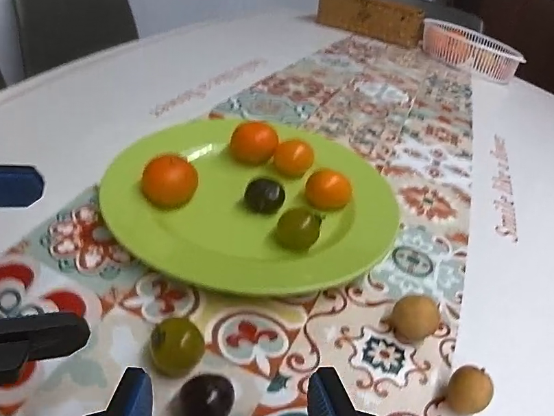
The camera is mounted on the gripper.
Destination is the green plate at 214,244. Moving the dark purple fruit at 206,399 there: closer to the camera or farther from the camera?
Farther.

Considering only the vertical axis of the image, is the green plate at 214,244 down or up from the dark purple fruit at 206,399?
Up.

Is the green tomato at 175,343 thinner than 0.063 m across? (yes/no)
Yes.

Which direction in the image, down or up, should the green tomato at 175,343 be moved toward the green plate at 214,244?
Up.

